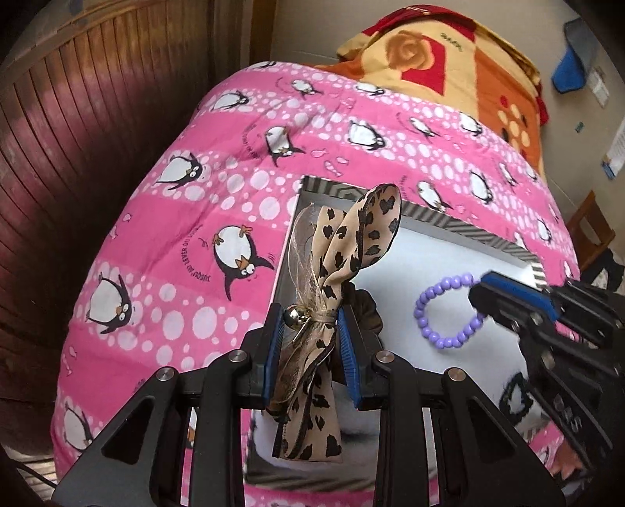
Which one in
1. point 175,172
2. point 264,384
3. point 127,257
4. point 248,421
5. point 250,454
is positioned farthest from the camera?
point 175,172

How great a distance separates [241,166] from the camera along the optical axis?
0.223m

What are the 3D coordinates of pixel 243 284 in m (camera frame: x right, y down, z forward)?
(-0.050, 0.022, 0.177)

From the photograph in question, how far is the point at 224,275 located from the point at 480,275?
262mm

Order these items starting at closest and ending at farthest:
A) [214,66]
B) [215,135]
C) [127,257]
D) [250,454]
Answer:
1. [250,454]
2. [127,257]
3. [215,135]
4. [214,66]

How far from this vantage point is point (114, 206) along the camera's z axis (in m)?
0.288

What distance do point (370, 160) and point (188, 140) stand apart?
21.2 cm

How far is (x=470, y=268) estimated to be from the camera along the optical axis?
22.3 centimetres

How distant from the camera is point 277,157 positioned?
241 mm

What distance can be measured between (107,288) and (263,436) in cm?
16.6

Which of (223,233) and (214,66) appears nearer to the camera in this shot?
(223,233)

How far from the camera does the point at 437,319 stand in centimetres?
19.0

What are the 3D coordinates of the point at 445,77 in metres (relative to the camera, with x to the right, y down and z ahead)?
(0.264, -0.346, 0.314)

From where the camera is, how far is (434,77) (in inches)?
12.46

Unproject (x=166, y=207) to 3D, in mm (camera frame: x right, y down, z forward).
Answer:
(-127, -43, 185)

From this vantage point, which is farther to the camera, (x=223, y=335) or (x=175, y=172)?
(x=175, y=172)

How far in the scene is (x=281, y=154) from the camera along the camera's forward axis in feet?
0.802

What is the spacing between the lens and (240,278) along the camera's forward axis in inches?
7.02

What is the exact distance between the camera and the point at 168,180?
0.641 ft

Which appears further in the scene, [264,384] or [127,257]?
[127,257]

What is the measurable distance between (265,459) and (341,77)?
489mm

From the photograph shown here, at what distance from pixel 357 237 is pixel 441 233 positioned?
0.157m

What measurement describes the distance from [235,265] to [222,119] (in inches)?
7.31
